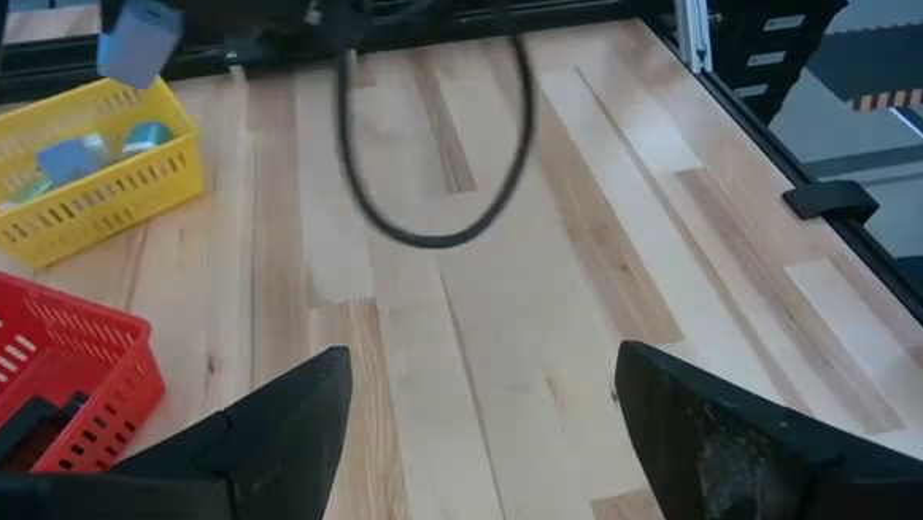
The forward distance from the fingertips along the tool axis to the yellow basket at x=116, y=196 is 246 millimeters.
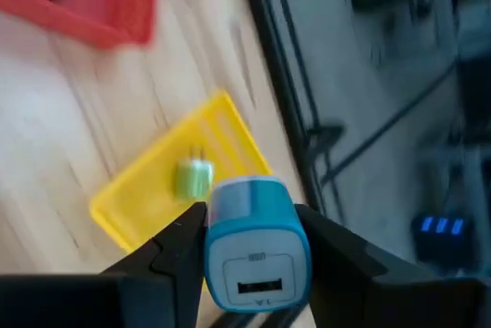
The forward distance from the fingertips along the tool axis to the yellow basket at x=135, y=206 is 138 millimeters.
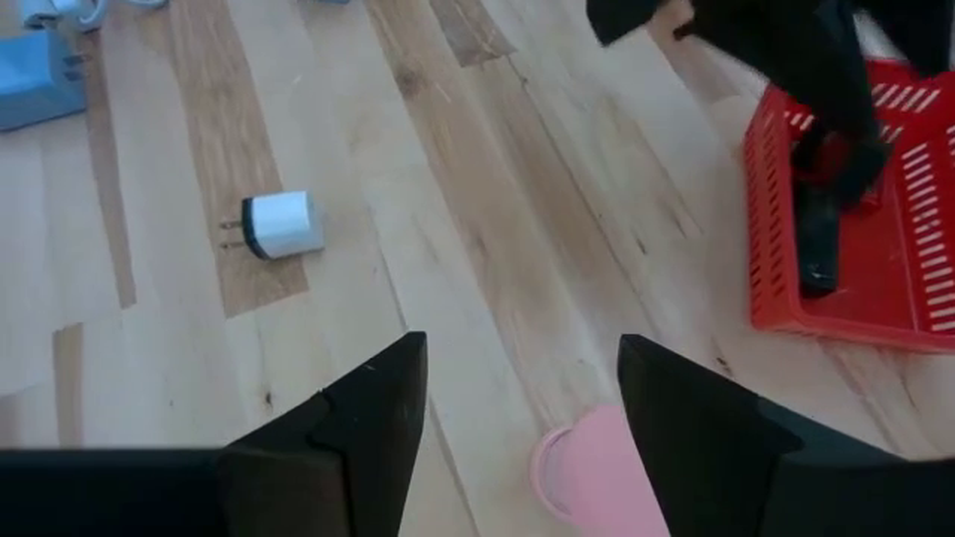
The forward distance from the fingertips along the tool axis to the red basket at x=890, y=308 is 138 millimeters.
